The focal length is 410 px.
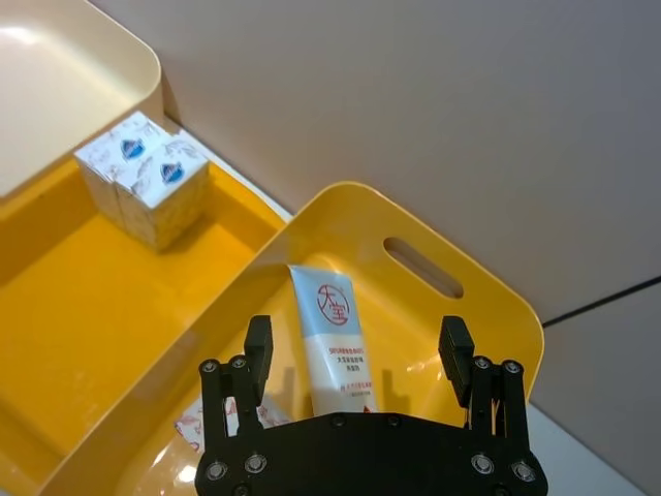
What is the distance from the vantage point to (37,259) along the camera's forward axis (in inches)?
13.65

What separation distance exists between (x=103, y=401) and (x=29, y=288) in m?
0.116

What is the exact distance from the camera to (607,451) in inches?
14.72

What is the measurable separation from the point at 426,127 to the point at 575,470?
35.8cm

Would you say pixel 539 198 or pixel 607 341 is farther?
pixel 607 341

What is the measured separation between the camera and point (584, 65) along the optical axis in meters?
0.178

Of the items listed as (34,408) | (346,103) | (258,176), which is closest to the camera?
(346,103)

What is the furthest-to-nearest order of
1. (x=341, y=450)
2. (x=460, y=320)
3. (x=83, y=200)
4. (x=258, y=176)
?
(x=258, y=176) → (x=83, y=200) → (x=460, y=320) → (x=341, y=450)

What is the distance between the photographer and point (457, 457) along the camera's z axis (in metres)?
0.111

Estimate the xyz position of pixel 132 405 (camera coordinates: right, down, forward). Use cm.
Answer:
(-11.8, 9.3, 23.8)

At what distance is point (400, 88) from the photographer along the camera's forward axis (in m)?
0.245

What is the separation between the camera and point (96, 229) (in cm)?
36.9

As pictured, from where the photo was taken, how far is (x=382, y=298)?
401mm

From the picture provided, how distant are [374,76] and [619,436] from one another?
364mm

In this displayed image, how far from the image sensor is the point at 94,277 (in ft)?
1.160

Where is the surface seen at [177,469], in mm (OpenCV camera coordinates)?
(-118, 169, 306)

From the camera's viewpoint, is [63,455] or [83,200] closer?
[63,455]

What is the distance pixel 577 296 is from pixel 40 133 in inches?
19.60

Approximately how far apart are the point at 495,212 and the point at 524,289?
7.3cm

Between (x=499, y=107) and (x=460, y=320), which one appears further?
(x=499, y=107)

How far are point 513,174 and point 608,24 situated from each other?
0.292 feet

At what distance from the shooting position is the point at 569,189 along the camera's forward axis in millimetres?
222

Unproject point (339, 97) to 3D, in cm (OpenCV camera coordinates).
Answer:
(0.5, -10.4, 28.0)
